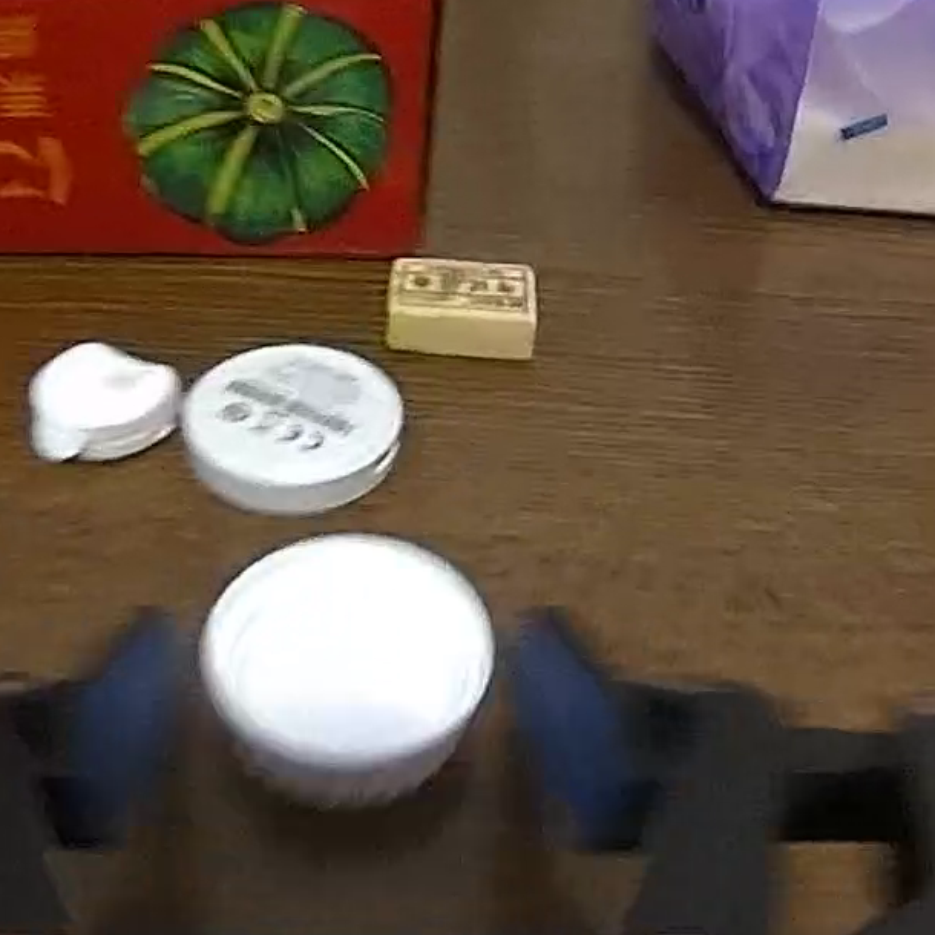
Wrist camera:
| the small tan block at (445, 304) end-to-end length (cm) | 3.1 |
| the red cardboard box at (147, 117) vs the white bottle cap at (291, 429) nearer | white bottle cap |
| grip width for the white bottle cap at (291, 429) (cm) | 4.1 |
| straight-line distance the white bottle cap at (291, 429) to the red cardboard box at (147, 117) (cm) | 8.5 |
| the small tan block at (445, 304) depth value (cm) | 24.1 |
